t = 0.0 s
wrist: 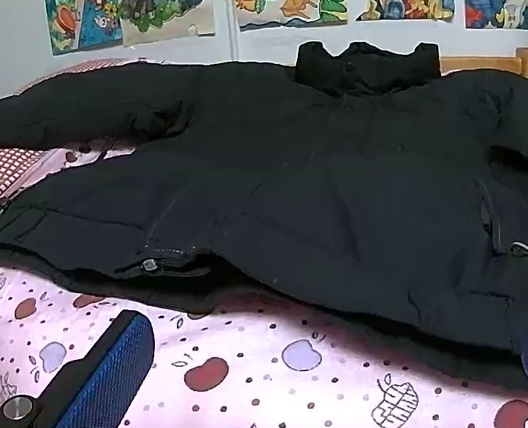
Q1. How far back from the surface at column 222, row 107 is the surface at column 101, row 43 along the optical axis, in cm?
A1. ~41.6 centimetres

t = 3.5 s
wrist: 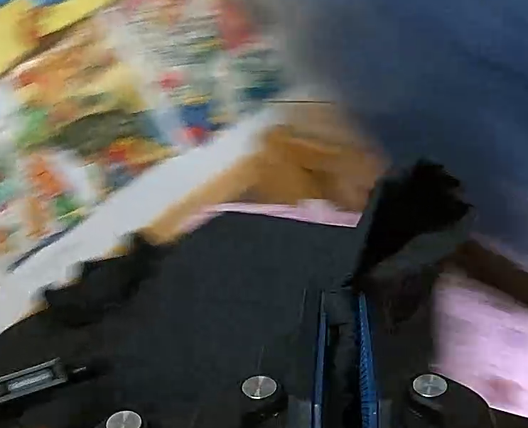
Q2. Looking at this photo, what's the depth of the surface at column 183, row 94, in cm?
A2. ~90.5 centimetres

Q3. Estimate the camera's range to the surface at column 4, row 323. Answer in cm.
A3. ~90.7 centimetres

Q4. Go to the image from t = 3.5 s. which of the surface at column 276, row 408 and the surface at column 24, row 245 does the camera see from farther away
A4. The surface at column 24, row 245

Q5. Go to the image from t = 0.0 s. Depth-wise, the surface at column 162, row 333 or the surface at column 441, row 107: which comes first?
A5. The surface at column 162, row 333

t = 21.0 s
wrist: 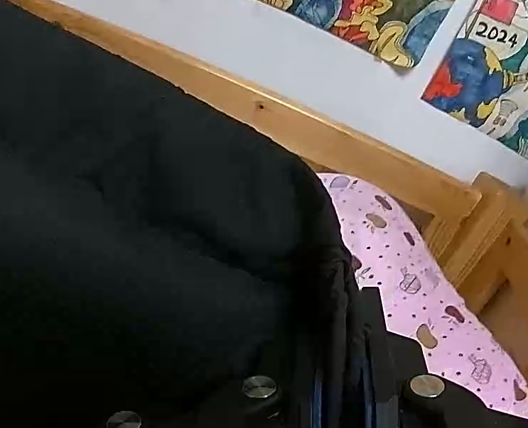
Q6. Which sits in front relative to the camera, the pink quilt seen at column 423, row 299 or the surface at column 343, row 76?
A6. The pink quilt seen at column 423, row 299

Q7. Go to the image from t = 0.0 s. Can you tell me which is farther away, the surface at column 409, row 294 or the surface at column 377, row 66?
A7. The surface at column 377, row 66

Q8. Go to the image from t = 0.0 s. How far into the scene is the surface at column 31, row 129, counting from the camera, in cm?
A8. ~53.2 centimetres

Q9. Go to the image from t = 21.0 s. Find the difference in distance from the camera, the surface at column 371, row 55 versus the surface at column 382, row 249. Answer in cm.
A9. ~20.0 centimetres

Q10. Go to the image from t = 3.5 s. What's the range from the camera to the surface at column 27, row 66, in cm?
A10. ~80.3 centimetres

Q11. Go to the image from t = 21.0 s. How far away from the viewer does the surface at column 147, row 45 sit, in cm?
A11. ~47.0 centimetres

